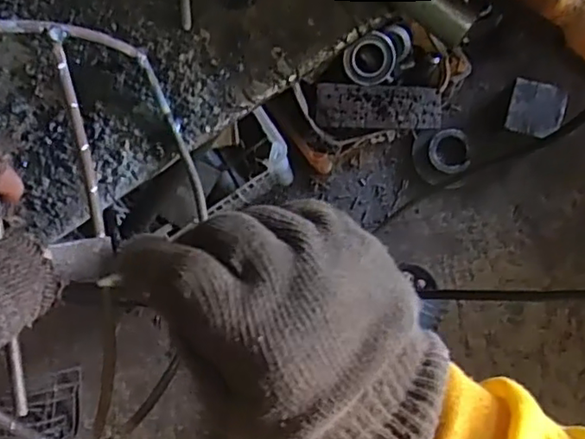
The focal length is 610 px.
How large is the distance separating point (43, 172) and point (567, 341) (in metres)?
1.093

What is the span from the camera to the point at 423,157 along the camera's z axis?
1.176m

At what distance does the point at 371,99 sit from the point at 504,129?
279 mm

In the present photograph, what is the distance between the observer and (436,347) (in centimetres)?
26.1

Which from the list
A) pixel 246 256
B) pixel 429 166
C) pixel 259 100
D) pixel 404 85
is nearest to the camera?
pixel 246 256

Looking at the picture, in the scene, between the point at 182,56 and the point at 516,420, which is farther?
the point at 182,56

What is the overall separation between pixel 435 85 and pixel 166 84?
800 millimetres

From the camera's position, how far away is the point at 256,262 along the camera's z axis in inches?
8.77

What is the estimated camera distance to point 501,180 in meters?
1.181

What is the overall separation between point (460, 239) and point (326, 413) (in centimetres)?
103.0

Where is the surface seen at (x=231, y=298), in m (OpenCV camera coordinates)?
(-0.022, 0.028, 0.216)

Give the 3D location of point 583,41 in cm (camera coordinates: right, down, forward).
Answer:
(14.0, -8.6, 29.6)

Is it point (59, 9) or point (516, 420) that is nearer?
point (516, 420)

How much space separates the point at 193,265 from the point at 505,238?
3.501 feet

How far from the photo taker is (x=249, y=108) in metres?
0.340

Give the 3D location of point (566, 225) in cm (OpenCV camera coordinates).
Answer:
(52.0, 1.1, 116.6)

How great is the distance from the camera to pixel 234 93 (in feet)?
1.117

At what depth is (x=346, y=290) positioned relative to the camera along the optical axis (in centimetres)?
22.4

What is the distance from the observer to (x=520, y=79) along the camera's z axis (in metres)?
1.097

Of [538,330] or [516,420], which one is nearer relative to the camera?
[516,420]

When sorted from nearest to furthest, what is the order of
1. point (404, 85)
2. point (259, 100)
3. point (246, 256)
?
point (246, 256) < point (259, 100) < point (404, 85)

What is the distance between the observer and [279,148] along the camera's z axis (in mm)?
970

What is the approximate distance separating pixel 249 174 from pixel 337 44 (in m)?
0.728
